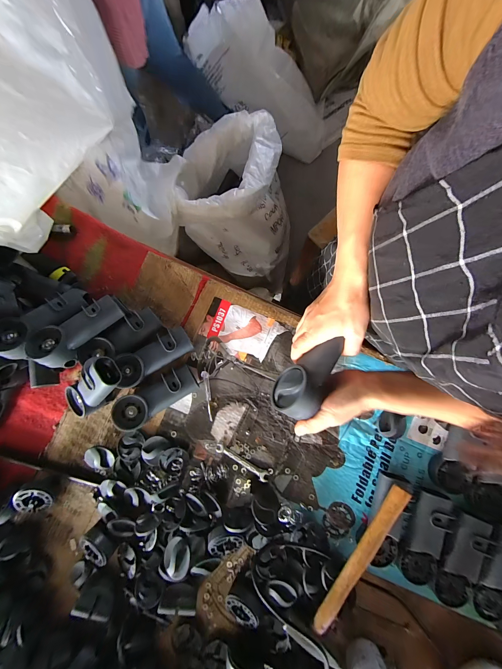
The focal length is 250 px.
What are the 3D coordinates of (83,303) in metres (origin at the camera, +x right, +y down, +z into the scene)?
(-0.327, -0.060, 0.480)

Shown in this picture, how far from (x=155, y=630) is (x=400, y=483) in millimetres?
525

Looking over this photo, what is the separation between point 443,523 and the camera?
1.425ft

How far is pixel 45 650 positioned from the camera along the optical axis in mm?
426

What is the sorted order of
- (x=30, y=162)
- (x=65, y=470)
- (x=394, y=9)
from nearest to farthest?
(x=30, y=162) < (x=65, y=470) < (x=394, y=9)

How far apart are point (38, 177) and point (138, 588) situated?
75.9cm

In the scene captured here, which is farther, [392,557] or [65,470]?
[65,470]

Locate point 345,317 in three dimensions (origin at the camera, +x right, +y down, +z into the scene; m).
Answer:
(0.115, -0.021, 0.298)

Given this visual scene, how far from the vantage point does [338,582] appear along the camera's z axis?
1.402 ft

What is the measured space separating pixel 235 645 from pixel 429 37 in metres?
0.839

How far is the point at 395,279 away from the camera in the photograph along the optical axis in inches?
8.87

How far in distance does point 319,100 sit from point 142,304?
1.592m

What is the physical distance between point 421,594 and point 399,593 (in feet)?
0.148

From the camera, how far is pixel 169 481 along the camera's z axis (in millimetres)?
479

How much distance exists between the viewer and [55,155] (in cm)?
43.9

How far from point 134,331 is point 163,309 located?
0.076 metres

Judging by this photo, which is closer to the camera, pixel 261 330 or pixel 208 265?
pixel 261 330

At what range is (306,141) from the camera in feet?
4.191

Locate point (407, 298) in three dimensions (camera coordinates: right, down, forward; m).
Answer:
(0.139, -0.032, 0.219)

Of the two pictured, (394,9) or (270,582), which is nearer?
(270,582)

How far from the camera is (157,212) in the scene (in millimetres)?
716

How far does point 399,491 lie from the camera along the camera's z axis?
1.393 feet

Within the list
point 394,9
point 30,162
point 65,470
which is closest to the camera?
point 30,162
